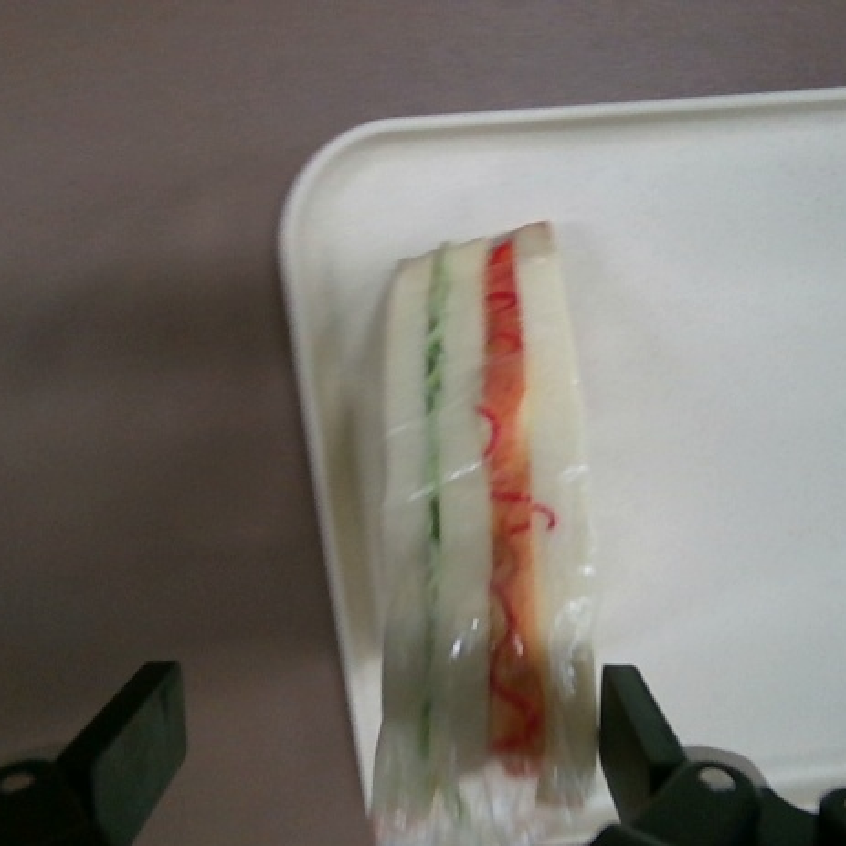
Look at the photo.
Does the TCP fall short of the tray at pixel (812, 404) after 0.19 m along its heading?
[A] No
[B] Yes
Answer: A
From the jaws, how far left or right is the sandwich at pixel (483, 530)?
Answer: right: 18 mm
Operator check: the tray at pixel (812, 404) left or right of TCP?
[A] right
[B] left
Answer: A
